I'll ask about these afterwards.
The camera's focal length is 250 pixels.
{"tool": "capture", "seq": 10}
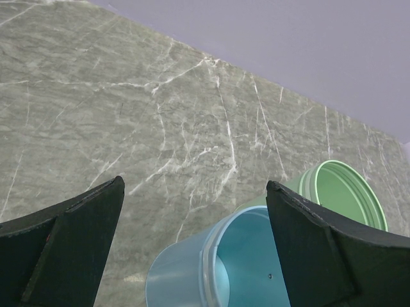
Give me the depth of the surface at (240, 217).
205 mm
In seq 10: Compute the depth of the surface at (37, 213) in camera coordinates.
93 mm
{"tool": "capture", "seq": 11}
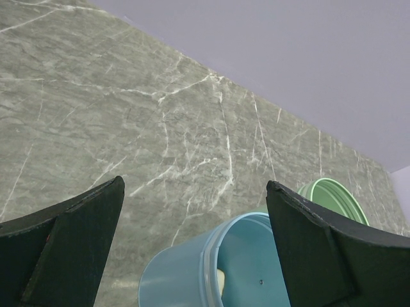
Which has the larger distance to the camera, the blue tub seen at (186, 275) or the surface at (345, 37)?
the surface at (345, 37)
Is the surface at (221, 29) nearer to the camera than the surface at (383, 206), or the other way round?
the surface at (221, 29)
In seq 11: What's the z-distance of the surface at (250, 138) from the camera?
512 mm
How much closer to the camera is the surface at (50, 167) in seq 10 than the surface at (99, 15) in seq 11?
162 mm
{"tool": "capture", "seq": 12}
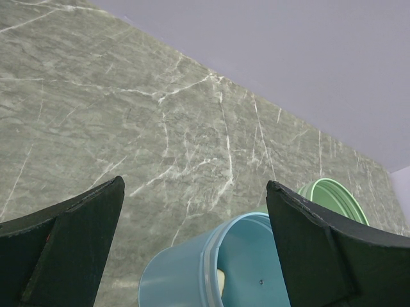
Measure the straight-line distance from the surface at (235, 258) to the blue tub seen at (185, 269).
90 mm
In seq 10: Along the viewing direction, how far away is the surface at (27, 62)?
332 mm
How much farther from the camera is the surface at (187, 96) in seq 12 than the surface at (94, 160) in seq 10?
156 mm
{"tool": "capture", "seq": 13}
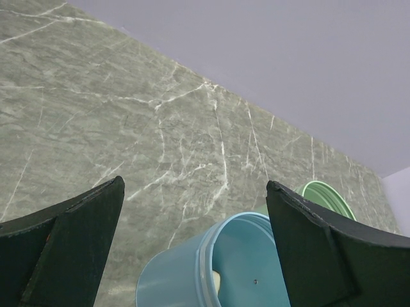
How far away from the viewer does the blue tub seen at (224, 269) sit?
298 mm
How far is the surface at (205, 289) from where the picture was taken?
179 mm
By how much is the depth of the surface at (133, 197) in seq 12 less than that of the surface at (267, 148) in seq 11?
201 mm
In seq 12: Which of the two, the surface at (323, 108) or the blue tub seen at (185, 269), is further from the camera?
the surface at (323, 108)
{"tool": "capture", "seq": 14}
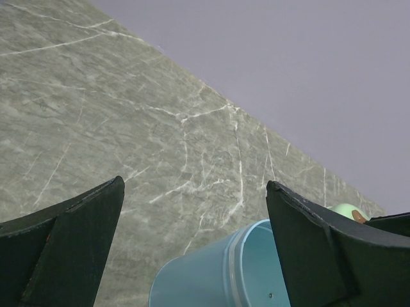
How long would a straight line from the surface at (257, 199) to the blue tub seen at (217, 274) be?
293 mm
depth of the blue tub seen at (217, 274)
198 mm
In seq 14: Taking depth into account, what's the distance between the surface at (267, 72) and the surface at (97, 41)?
348 mm
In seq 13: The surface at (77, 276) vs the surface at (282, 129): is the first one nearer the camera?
yes
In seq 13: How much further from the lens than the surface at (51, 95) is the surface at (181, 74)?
184 mm
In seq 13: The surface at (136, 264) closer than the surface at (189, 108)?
yes
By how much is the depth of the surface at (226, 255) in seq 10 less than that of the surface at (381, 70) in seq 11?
241 mm
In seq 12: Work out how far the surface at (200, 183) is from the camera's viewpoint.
392 mm
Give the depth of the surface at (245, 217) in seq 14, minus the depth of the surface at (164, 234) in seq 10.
123 mm
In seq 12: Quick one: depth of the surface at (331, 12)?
452 mm
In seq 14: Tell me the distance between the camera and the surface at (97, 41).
439 mm
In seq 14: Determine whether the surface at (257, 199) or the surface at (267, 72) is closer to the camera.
the surface at (257, 199)
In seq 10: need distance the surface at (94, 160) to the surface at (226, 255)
198 mm
